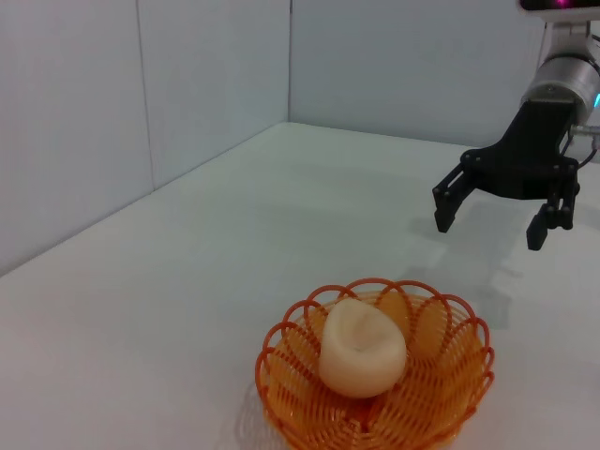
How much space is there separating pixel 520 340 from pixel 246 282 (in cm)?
21.5

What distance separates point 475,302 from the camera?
0.460 meters

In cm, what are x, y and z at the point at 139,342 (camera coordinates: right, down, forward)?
(-10.8, 8.0, 40.0)

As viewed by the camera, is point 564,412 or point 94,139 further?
point 94,139

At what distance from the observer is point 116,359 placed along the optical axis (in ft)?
1.257

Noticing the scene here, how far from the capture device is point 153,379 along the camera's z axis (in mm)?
367

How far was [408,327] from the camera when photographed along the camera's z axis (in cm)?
38.7

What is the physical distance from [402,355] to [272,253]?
0.205m

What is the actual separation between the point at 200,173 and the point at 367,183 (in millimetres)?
207

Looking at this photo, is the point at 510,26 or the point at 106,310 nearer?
the point at 106,310

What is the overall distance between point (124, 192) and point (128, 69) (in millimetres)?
126

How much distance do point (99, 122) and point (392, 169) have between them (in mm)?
373

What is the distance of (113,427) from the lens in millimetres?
328

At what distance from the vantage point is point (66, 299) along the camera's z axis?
1.465 ft

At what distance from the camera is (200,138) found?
0.727m

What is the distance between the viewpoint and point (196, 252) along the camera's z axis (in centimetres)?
52.2

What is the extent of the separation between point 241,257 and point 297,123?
47.3 cm

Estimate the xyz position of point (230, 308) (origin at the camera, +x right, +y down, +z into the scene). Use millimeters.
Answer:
(-49, 63, 441)

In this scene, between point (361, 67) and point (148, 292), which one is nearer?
point (148, 292)

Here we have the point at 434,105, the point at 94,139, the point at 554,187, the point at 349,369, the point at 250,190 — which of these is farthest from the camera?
the point at 434,105

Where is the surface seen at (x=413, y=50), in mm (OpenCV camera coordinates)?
(177, -262, 848)

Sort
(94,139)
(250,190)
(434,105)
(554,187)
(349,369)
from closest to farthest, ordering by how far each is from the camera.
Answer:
(349,369)
(554,187)
(94,139)
(250,190)
(434,105)

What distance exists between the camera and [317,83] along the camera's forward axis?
928 millimetres
